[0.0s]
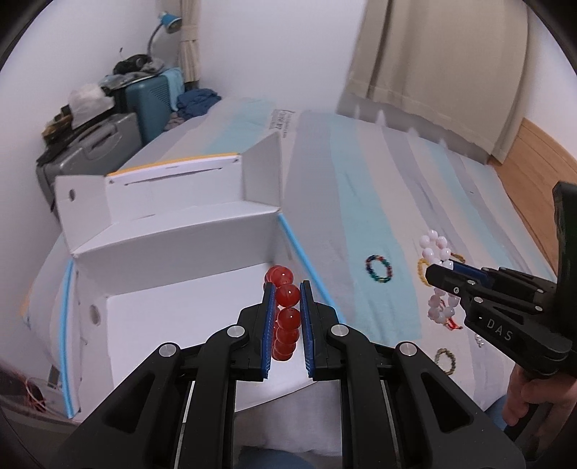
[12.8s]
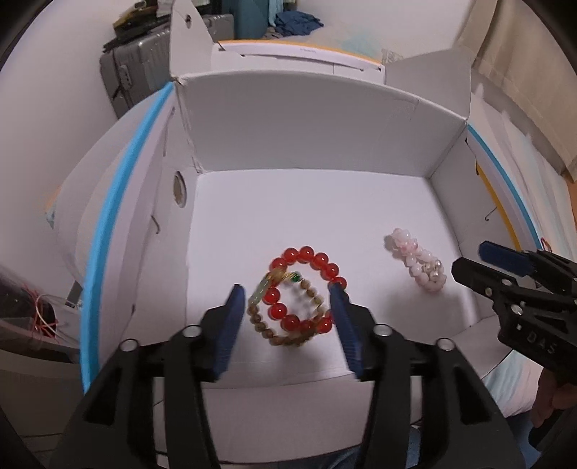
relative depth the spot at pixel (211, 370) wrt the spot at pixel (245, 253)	-5.5 inches.
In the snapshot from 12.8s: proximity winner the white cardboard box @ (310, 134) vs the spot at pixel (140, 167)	The spot at pixel (140, 167).
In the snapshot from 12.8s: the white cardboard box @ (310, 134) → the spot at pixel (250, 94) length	3.0 inches.
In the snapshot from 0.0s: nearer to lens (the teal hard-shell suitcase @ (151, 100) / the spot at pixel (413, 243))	The spot at pixel (413, 243).
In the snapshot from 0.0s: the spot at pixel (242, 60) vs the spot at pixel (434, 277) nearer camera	The spot at pixel (434, 277).
